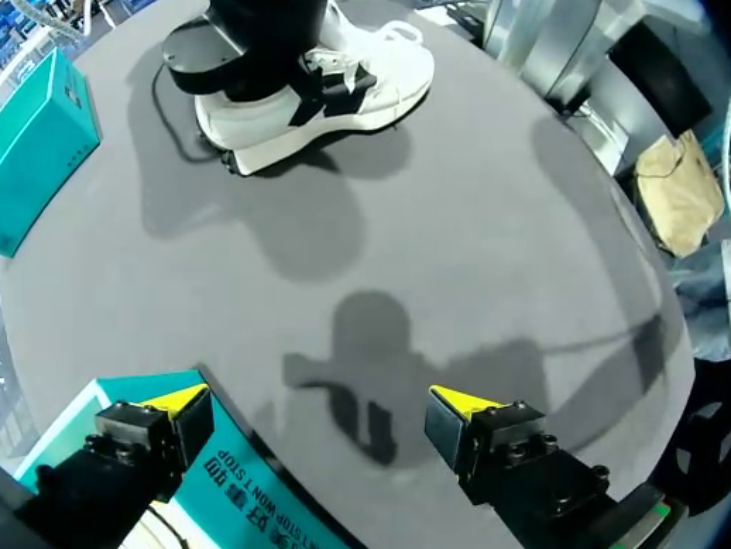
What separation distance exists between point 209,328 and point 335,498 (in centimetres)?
21.3

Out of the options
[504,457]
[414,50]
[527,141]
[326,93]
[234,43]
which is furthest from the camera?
[527,141]

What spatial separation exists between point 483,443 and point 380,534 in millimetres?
273

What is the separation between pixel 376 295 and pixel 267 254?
11.3 cm

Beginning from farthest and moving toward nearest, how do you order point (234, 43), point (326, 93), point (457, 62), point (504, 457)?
point (457, 62) > point (326, 93) > point (234, 43) > point (504, 457)

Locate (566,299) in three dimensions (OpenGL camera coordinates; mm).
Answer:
(239, -27, -294)

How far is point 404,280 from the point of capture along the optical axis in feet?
0.938

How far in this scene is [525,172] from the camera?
32.7 cm

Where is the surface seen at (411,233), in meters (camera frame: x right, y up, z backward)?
(0.046, 0.041, -0.297)

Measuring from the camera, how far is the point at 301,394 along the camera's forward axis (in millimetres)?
255

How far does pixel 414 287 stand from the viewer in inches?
11.21

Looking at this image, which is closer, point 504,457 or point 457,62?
point 504,457

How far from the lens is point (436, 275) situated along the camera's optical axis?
0.948ft

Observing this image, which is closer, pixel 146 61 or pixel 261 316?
pixel 261 316

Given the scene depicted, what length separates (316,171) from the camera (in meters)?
0.307

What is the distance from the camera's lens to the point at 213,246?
280 mm

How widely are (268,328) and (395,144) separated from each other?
0.243 m

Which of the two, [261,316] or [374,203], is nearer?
[261,316]

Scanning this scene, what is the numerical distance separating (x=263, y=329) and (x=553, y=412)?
1.089 feet

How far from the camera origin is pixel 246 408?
24.7 centimetres

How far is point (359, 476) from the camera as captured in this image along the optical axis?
0.240 meters

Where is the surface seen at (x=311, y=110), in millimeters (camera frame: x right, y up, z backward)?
(-49, 159, -254)

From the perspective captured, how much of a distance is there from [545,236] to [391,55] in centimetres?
26.9
